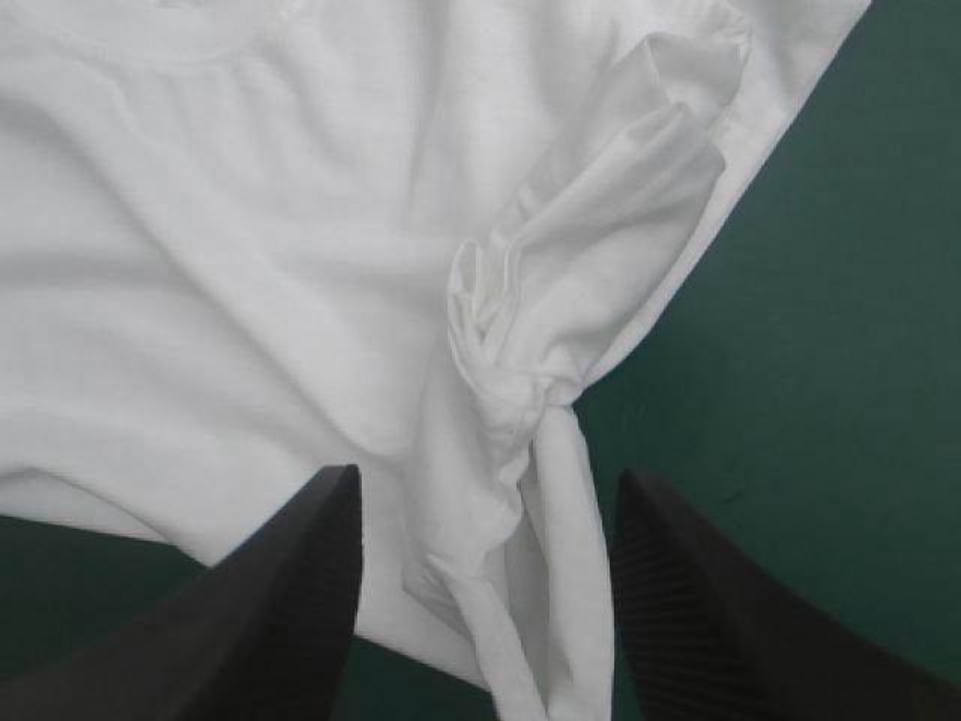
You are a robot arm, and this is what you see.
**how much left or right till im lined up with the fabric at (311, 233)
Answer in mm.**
Around 63 mm to the left.

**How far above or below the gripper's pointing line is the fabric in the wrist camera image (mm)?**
9 mm up in the tool frame.

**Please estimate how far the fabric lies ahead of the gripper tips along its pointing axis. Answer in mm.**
161 mm forward.

